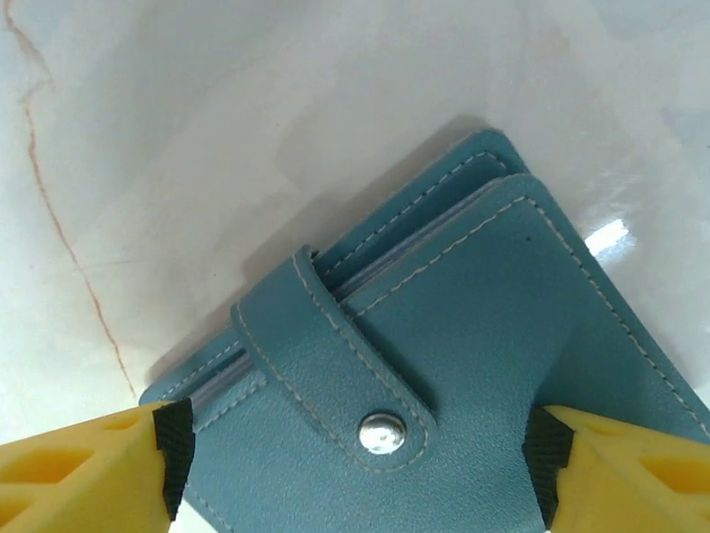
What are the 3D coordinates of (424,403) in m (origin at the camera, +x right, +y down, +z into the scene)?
(0.014, 0.028, 0.089)

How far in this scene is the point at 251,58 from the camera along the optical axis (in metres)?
0.082

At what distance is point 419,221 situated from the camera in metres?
0.087

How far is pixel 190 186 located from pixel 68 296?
43 mm

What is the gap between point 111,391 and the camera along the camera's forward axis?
113 mm

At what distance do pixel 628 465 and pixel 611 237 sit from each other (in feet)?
0.137

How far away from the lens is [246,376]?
0.301ft

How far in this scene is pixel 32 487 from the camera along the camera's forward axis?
0.060 meters

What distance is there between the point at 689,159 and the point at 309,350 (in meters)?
0.078

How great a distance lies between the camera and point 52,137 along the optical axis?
0.091m

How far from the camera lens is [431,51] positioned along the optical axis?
3.09 inches

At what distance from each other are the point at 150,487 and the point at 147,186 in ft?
0.191

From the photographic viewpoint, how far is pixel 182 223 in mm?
95

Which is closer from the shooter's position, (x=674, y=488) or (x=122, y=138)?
(x=674, y=488)

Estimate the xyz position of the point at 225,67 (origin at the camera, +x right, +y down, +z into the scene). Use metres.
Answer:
(-0.024, -0.037, 0.083)

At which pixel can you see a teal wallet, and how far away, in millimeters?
[447,337], 86 millimeters
